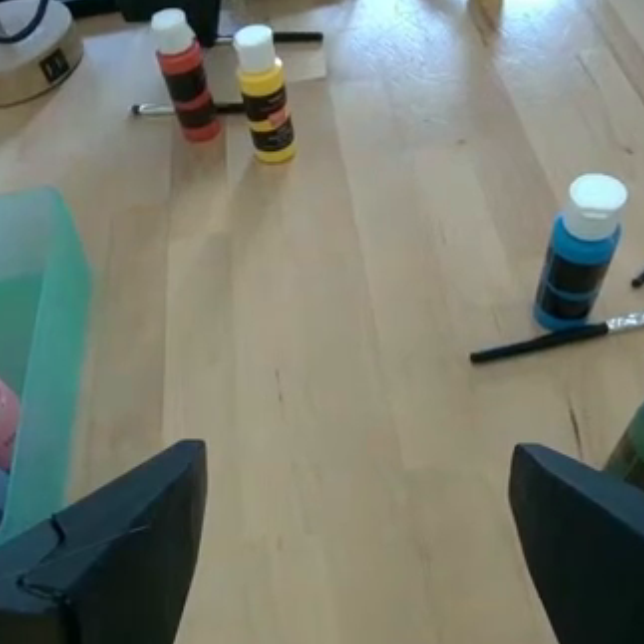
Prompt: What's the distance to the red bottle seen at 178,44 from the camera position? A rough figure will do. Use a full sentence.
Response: From the lens, the red bottle seen at 178,44 is about 48 cm away.

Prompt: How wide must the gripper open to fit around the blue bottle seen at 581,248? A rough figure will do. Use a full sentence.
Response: A grasp on the blue bottle seen at 581,248 requires a jaw opening of about 3 cm.

